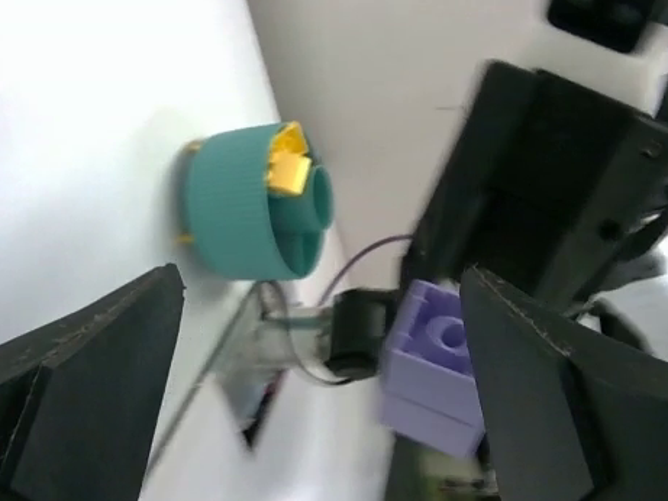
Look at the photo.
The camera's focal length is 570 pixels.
**Question:** In photo terms, if a rope tied to the bowl @ (231, 209) is pulled leftwards, does the bowl @ (231, 209) move toward the centre or away from the centre?
**Answer:** Away from the centre

**Question:** Suppose the image were accidentally flipped top-to-bottom. On which side of centre would the bowl @ (231, 209) then be, left or right?
**Answer:** Left

